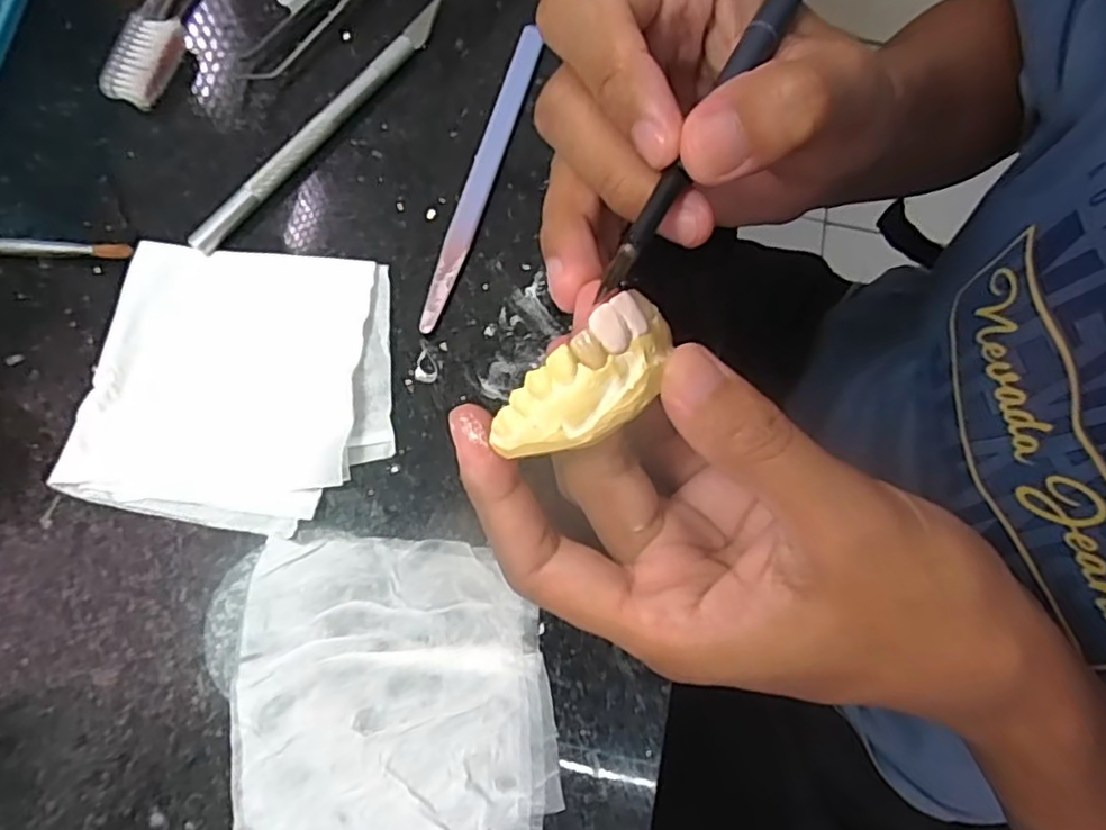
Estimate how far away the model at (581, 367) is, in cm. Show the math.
Endpoints: (503, 458), (658, 310)
True size ~ 5.0 cm
Size in pixels = sqrt((658 - 503)**2 + (458 - 310)**2) = 214 px
Focal length ~ 700 px
Depth = focal length * true size / size in pixels = 700 * 5.0 / 214 = 16.4 cm
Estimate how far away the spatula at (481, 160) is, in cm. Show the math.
Endpoints: (536, 29), (423, 334)
True size ~ 12.2 cm
Size in pixels = sqrt((536 - 423)**2 + (334 - 29)**2) = 325 px
Depth = focal length * true size / size in pixels = 700 * 12.2 / 325 = 26.3 cm
